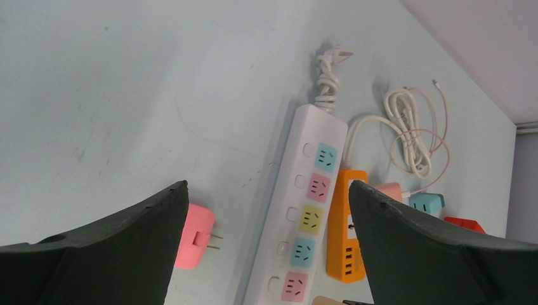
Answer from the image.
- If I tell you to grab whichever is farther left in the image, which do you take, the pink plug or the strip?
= the pink plug
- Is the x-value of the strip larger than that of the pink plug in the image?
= yes
